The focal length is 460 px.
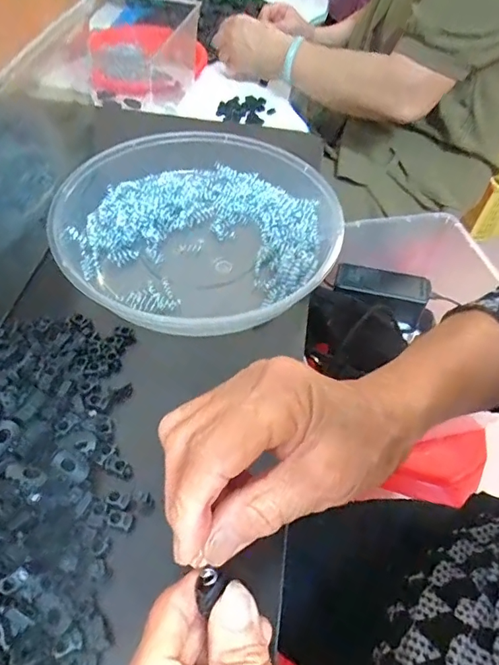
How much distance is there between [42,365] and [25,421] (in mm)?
56

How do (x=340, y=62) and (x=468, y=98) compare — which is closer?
(x=340, y=62)

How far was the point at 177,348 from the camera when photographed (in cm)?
36.9

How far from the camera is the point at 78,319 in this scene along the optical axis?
1.115 feet

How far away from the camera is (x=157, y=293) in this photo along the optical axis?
0.358 metres

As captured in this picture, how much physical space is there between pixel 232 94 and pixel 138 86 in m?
0.167

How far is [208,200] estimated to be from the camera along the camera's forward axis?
1.411 feet

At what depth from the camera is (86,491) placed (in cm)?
26.3

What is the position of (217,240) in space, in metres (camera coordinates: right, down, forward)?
(-0.028, -0.082, 0.405)

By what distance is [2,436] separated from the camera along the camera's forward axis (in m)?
0.254

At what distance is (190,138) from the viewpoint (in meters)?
0.450

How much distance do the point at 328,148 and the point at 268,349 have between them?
0.495 metres

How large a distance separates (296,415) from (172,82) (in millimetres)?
757

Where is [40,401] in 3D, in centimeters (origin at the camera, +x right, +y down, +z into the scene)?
(-12.7, 4.2, 27.8)

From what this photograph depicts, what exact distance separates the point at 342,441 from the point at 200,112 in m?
0.854

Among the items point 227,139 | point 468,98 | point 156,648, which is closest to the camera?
point 156,648

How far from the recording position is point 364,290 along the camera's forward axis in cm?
64.3

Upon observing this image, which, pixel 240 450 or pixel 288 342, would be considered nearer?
pixel 240 450

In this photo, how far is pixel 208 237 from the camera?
0.406 metres

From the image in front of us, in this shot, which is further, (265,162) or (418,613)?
(265,162)

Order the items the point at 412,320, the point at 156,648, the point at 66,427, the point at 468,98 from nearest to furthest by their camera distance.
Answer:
1. the point at 156,648
2. the point at 66,427
3. the point at 412,320
4. the point at 468,98

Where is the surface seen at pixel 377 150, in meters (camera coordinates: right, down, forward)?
(0.219, -0.310, 0.776)

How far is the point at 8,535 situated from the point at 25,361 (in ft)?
0.385
